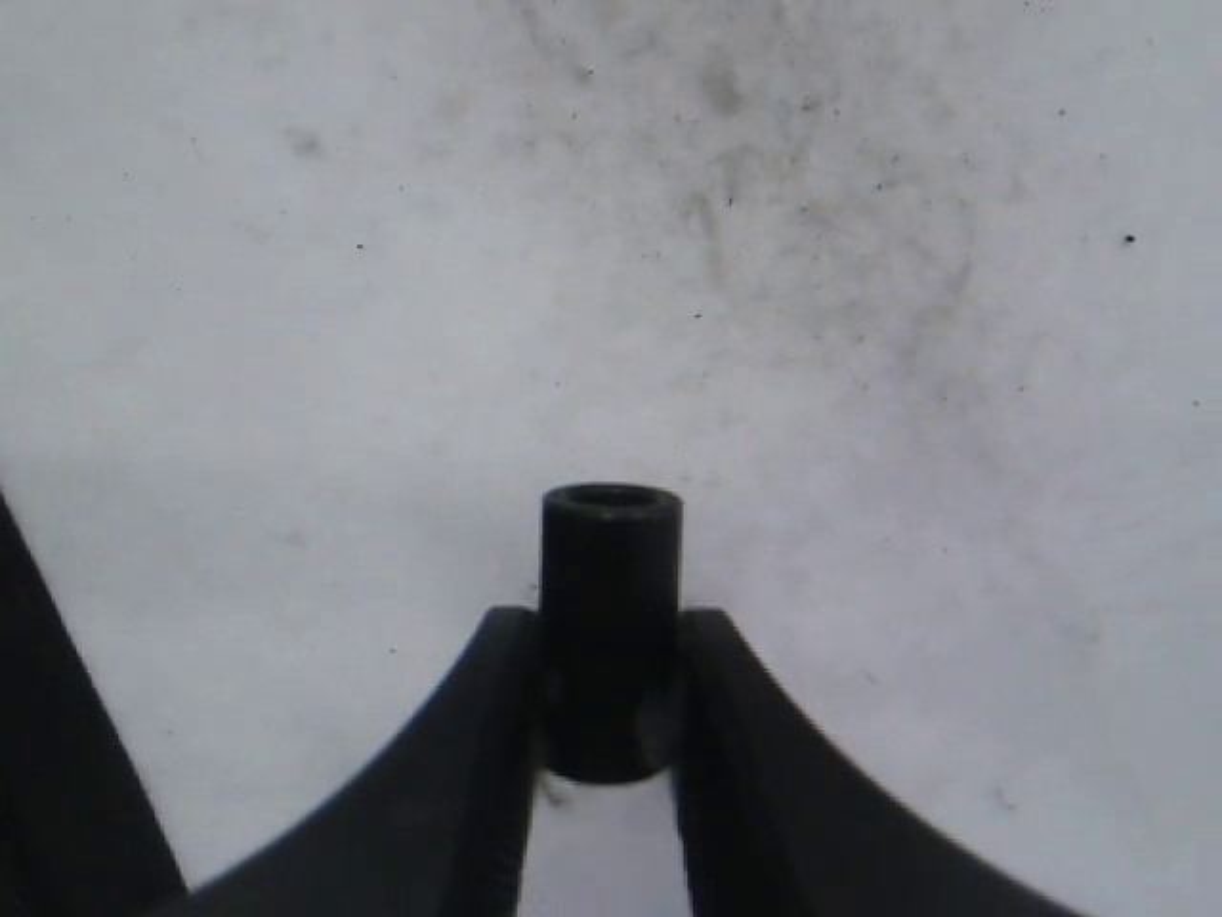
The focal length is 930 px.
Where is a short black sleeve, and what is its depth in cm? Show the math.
Position in the image: (611, 575)
Edge pixels: (606, 784), (612, 484)
Span in pixels = √((612 − 606)² + (784 − 484)²) = 300 px
True span ≈ 3.7 cm
Depth = focal length × true span / span in pixels = 930 × 3.7 / 300 = 11.5 cm
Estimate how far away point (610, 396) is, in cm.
30.3
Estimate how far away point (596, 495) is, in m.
0.123
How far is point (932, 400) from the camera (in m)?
0.320
